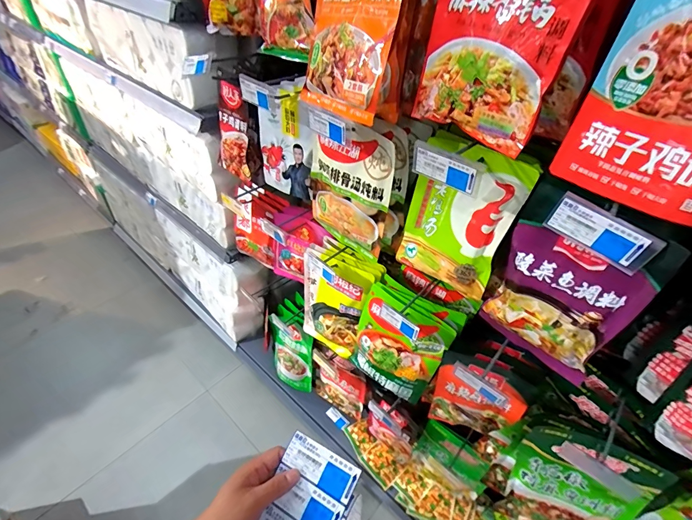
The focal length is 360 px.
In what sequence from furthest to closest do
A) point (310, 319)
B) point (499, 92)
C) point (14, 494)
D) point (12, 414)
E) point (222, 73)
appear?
point (12, 414)
point (14, 494)
point (310, 319)
point (222, 73)
point (499, 92)

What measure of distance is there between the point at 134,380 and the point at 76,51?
3.676 feet

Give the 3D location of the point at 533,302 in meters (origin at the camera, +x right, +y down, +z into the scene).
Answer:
(0.282, 0.063, 0.537)

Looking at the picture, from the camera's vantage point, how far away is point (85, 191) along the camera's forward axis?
176.2 centimetres

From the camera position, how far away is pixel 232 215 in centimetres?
105.7

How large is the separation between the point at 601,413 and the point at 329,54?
768mm

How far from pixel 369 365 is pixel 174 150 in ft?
2.775

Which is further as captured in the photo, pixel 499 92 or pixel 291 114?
pixel 291 114

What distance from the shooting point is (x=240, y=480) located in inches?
15.24

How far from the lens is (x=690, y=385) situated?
0.434m

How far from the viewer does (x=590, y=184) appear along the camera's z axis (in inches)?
15.48

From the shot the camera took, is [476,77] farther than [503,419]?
No

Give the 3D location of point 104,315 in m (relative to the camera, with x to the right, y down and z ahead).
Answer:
(-1.107, 0.256, 1.639)

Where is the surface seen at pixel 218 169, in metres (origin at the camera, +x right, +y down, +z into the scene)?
(-0.344, -0.244, 0.967)

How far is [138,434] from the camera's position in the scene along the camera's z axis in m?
1.245

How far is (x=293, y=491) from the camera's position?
40.2cm

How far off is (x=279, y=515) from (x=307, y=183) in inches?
24.34

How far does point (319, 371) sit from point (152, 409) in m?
0.658

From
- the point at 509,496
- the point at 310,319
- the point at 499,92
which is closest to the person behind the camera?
the point at 499,92

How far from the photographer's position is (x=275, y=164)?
0.821 m

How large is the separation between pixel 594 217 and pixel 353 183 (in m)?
0.394

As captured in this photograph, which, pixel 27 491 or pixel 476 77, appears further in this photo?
pixel 27 491

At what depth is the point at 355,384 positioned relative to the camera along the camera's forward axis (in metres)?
1.096
